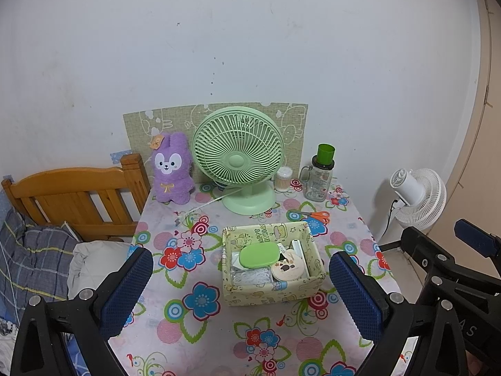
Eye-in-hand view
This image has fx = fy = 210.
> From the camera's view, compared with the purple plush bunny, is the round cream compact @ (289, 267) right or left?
right
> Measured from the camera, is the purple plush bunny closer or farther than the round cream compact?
farther
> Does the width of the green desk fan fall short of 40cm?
Yes
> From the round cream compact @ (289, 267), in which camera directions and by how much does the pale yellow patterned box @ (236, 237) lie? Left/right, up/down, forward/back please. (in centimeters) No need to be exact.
12 left, 5 up, 6 forward
